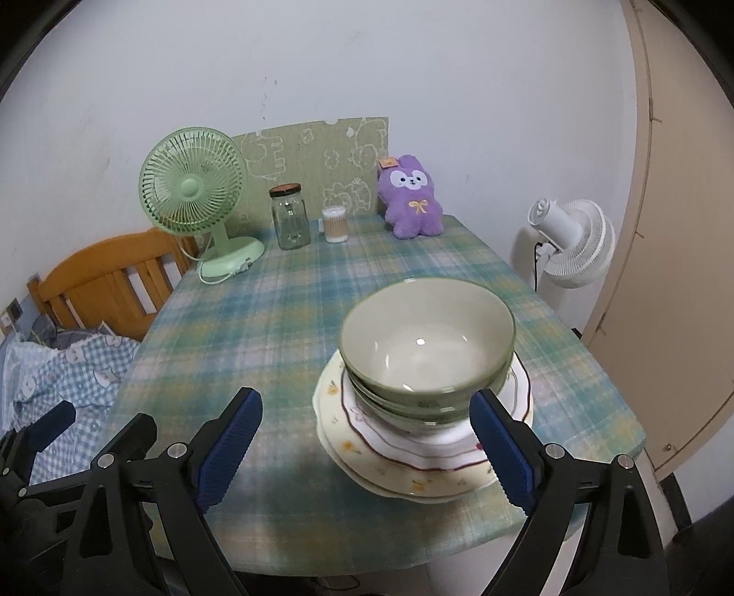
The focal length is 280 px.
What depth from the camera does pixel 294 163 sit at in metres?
0.615

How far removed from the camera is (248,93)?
1.557ft

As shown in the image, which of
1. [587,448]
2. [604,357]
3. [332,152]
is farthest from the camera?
[604,357]

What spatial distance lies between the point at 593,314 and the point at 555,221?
813mm

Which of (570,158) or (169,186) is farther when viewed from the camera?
(570,158)

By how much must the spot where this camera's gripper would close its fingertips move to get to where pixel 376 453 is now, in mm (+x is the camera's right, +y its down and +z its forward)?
(8, 73, 74)

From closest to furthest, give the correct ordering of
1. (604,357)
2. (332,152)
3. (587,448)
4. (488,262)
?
1. (587,448)
2. (488,262)
3. (332,152)
4. (604,357)

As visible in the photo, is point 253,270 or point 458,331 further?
point 253,270

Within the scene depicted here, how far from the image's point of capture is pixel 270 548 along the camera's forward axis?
16.9 cm

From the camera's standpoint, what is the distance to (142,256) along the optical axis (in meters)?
0.631

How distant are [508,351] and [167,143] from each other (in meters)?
0.564

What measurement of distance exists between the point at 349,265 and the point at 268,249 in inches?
8.84

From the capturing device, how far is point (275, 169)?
2.016ft

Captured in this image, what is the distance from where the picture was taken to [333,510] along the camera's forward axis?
0.663 ft

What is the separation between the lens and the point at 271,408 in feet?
0.958

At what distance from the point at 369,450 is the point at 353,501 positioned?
0.058 meters

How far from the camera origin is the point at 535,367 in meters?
0.308

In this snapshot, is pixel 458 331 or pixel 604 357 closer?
pixel 458 331

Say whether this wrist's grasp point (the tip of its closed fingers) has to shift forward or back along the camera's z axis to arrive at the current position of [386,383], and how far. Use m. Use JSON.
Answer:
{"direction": "forward", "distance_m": 0.084}

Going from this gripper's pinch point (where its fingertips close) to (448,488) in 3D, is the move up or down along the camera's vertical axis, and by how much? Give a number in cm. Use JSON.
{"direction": "down", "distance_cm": 9.4}

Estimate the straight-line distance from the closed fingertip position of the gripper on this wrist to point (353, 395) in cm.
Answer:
12.5

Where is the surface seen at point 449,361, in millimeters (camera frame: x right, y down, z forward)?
(68, 39, 219)

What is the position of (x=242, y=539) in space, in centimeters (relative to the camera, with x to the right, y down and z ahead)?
(-10.9, 20.0, 17.3)

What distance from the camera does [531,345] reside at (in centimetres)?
33.8

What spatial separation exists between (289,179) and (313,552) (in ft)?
2.390

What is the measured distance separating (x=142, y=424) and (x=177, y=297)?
48.1 cm

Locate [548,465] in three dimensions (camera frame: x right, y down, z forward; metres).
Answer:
(0.054, 0.044, 0.061)
